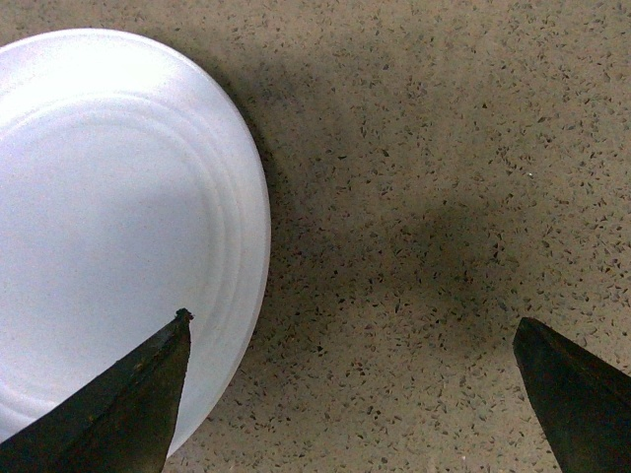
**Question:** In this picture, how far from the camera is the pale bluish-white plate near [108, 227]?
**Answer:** 19.0 cm

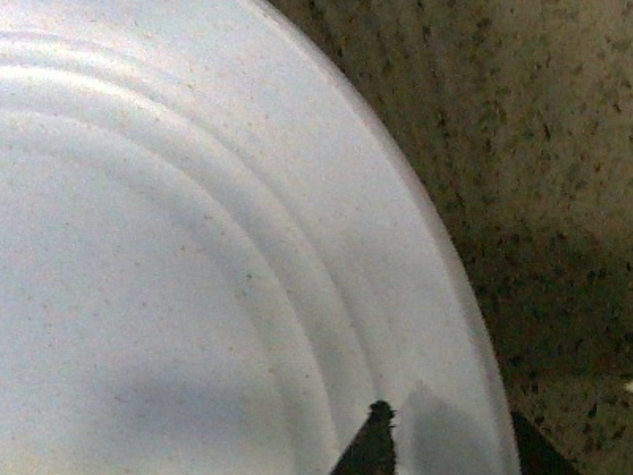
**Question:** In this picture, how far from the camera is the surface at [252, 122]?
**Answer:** 11.2 cm

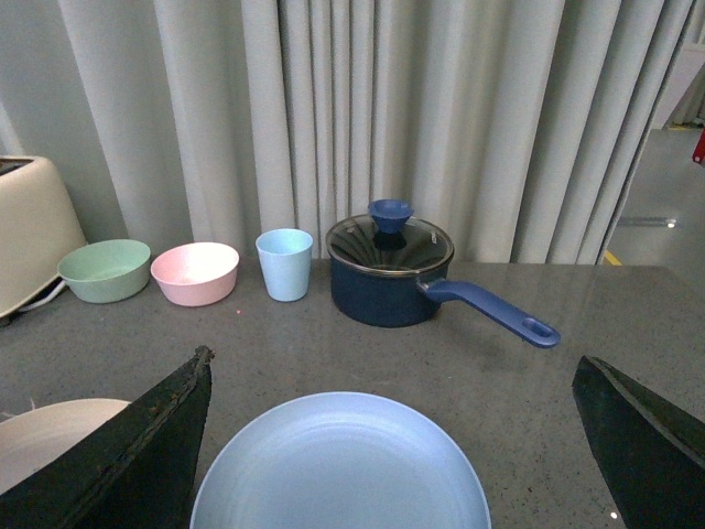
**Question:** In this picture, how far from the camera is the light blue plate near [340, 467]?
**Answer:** 38.9 cm

